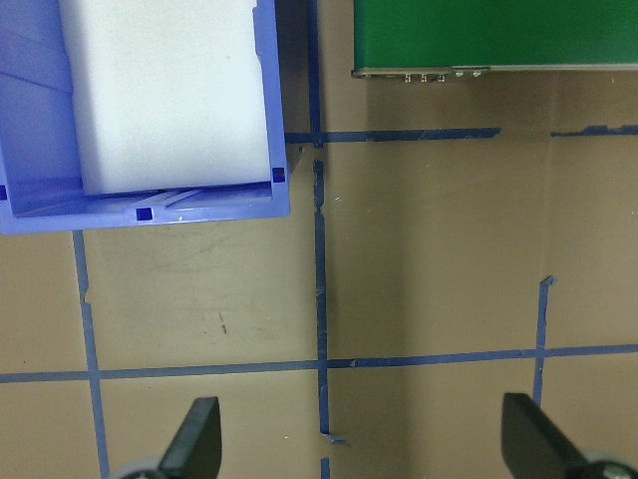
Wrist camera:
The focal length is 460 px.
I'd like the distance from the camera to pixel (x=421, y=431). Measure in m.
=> Roughly 0.522 m
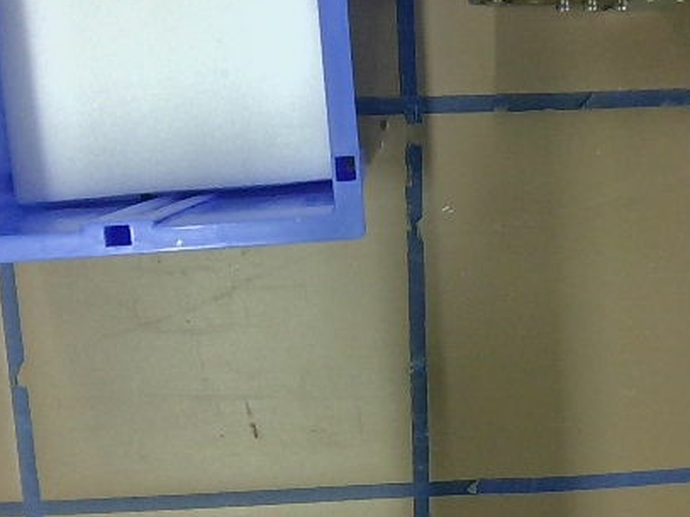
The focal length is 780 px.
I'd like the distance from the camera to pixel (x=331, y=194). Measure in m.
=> Roughly 0.427 m
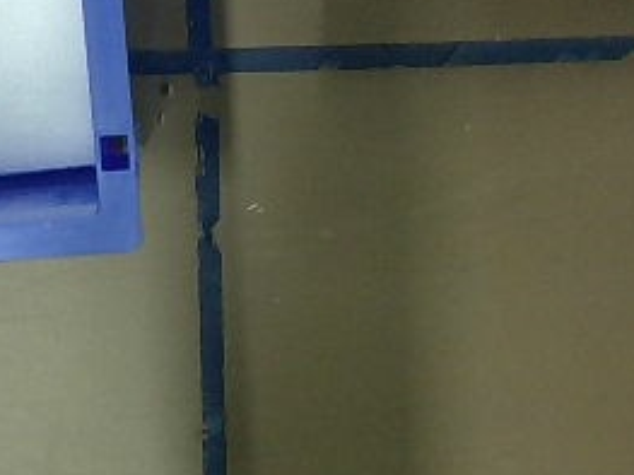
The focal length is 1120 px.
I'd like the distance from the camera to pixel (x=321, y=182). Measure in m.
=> Roughly 0.471 m
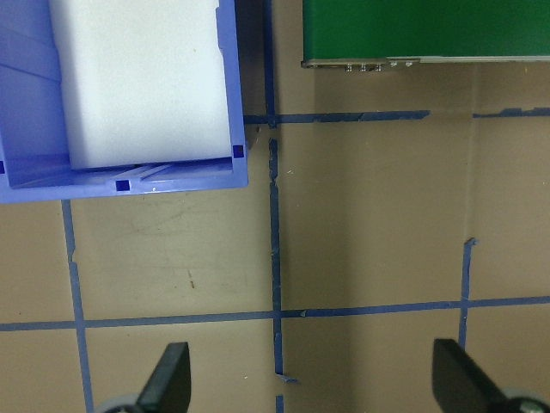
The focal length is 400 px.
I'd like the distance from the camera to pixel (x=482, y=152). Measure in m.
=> Roughly 0.468 m
